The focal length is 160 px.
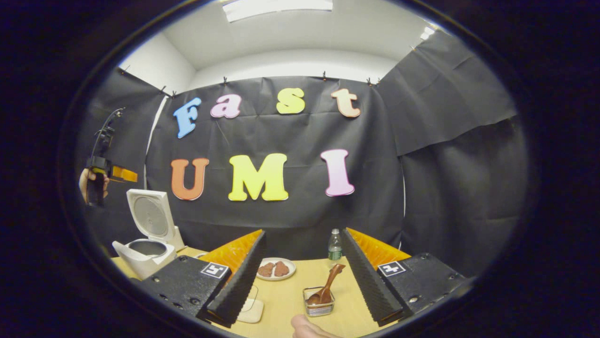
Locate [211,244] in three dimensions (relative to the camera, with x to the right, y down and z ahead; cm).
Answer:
(-54.5, 52.0, 70.9)

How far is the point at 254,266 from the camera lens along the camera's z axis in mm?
94

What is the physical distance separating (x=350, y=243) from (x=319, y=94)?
1.122 metres

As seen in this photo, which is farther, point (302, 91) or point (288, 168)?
point (302, 91)

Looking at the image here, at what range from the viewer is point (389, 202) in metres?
0.832

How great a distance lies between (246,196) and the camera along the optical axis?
2.692 feet

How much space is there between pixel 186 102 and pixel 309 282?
5.040 ft

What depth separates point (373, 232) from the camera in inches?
31.26

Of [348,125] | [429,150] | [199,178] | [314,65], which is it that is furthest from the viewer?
[314,65]

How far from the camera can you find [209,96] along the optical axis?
0.902 metres

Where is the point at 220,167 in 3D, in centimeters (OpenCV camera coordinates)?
(-48.0, -1.1, 83.5)

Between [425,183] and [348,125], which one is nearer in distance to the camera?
[425,183]

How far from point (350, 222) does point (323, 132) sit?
645mm

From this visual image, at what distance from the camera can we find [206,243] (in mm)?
702

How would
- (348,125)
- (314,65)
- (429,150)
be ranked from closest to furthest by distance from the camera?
(429,150) → (348,125) → (314,65)

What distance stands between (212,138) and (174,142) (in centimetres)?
33.4

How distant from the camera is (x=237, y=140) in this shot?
2.895 feet

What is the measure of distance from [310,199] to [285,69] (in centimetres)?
118.0

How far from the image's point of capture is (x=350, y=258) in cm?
11.0

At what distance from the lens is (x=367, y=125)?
932mm

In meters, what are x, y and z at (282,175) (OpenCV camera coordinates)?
(-0.103, 0.040, 0.872)

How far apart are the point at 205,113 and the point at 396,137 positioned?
137.7 cm
